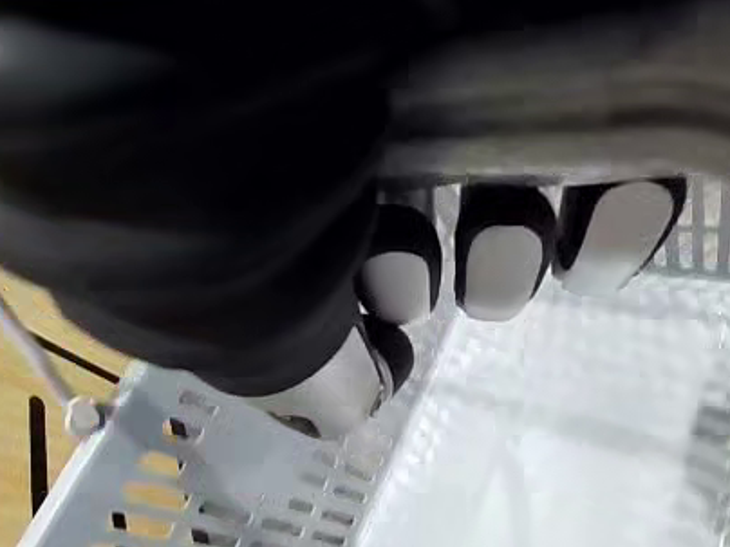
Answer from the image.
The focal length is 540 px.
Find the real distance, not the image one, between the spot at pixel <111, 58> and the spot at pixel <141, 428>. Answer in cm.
22.5 cm

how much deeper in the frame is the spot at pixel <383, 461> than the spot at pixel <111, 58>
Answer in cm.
30.8 cm

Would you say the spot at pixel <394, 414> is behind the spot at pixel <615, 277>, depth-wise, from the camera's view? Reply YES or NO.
YES

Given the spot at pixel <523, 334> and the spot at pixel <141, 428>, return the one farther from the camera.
The spot at pixel <523, 334>

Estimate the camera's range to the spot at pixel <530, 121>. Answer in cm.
6.3 cm

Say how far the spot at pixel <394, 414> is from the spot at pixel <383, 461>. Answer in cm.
3.4 cm

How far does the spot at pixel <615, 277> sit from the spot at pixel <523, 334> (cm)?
26.2 cm

